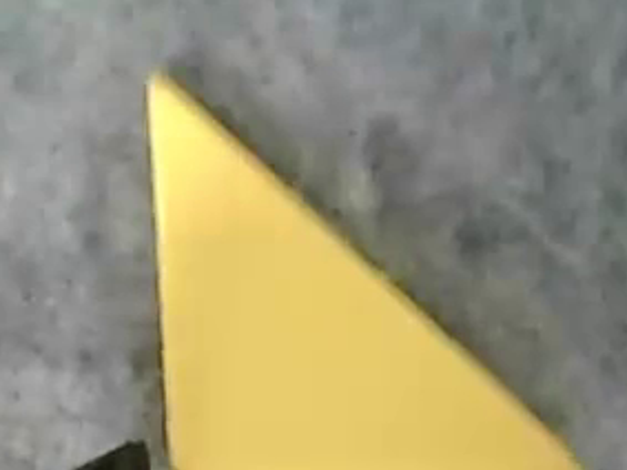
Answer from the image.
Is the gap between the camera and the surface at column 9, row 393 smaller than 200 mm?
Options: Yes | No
Yes

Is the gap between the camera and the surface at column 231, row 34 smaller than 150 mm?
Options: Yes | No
Yes

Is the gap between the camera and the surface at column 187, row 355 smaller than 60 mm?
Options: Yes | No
No

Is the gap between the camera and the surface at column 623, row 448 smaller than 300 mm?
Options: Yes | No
Yes

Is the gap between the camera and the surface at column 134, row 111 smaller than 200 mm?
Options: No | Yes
Yes

